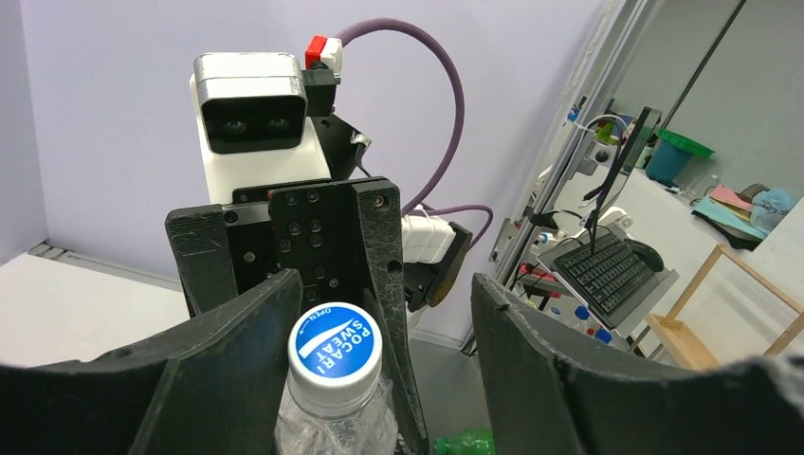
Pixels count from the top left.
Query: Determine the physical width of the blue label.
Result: 2.4 cm
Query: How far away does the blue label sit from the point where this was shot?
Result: 12.7 cm
